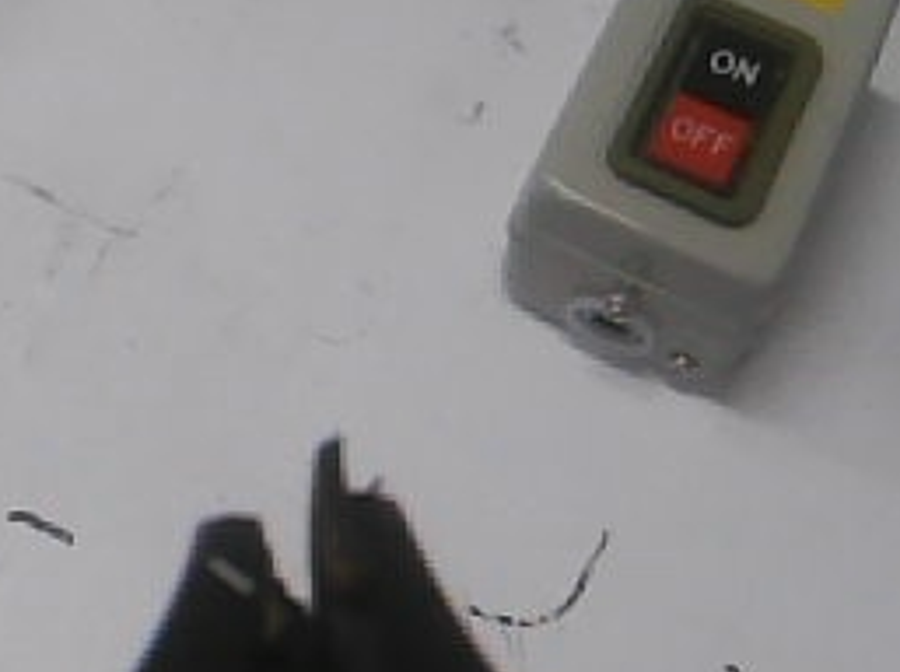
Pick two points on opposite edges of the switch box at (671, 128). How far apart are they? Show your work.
Real size ≈ 5.4 cm
Edges: (574, 89), (821, 188)
Size in pixels = √((821 − 574)² + (188 − 89)²) = 266 px
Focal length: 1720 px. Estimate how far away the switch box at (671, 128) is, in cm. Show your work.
Distance from the camera = focal length × real size / size in pixels = 1720 × 5.4 / 266 = 34.9 cm
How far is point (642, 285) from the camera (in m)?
0.363
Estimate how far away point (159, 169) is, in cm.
41.2
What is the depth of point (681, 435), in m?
0.383
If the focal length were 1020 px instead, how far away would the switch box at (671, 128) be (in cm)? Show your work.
Distance from the camera = focal length × real size / size in pixels = 1020 × 5.4 / 266 = 20.7 cm
